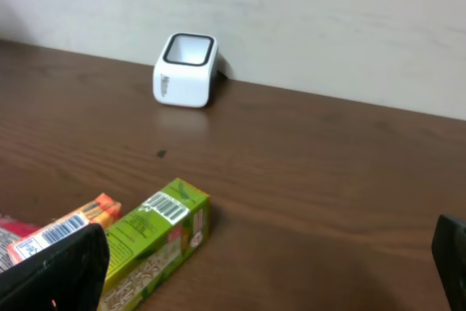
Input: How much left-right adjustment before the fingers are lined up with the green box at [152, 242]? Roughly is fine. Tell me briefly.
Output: Should be 8 centimetres left.
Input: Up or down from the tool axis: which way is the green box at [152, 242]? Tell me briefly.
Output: Move down.
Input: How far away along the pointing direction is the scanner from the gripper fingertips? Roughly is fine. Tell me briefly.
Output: Looks like 40 centimetres.
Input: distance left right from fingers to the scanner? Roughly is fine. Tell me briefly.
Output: Best guess: 12 centimetres left.
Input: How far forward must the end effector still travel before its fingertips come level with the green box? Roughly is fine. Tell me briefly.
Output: It's 9 centimetres.
